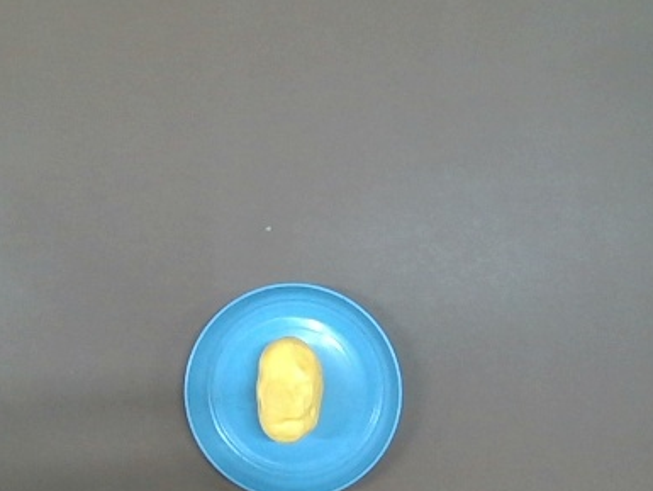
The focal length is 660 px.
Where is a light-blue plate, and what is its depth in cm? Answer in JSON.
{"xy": [348, 442], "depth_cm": 60.8}
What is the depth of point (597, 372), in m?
0.601
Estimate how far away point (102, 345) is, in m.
0.627
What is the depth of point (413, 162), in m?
0.601
